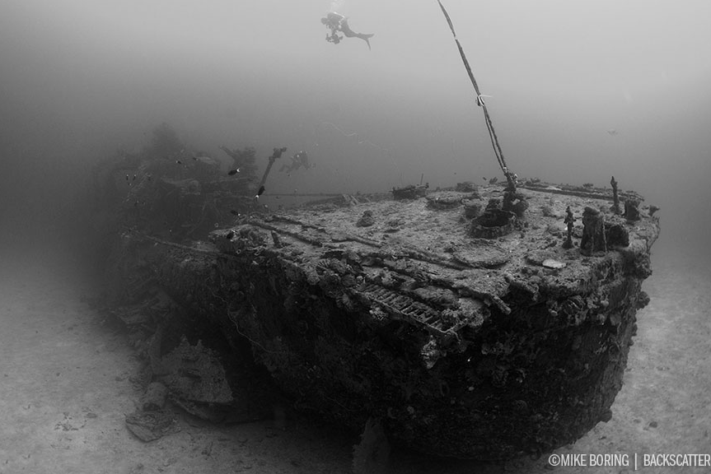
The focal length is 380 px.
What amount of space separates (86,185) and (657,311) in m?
32.3

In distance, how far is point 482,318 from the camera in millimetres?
4035

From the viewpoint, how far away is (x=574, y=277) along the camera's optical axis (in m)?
4.40

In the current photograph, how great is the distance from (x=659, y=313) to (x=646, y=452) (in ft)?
30.4

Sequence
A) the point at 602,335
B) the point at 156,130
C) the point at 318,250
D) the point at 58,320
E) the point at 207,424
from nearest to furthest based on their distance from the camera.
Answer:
1. the point at 602,335
2. the point at 318,250
3. the point at 207,424
4. the point at 58,320
5. the point at 156,130

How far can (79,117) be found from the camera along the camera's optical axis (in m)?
46.7

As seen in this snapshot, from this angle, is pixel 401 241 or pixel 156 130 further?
pixel 156 130

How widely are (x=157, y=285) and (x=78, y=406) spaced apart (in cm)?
345

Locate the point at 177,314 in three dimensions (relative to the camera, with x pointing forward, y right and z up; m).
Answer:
(9.50, -4.39, -1.92)

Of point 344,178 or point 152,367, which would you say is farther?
point 344,178

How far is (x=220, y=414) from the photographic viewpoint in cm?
735

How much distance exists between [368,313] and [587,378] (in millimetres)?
3201

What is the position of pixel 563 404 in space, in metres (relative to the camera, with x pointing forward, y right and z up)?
(5.19, 2.85, -2.29)

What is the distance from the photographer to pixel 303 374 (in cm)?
631

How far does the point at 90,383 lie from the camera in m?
9.20

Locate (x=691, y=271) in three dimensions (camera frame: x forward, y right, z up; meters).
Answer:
(21.14, 18.76, -1.91)

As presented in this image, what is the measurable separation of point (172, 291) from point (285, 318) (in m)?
5.06

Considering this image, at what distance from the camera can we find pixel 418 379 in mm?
4858

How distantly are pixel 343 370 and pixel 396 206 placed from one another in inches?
185

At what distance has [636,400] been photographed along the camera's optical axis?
356 inches

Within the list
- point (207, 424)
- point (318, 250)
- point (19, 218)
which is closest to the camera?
point (318, 250)

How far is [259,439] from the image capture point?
6.99m

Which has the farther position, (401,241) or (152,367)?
(152,367)
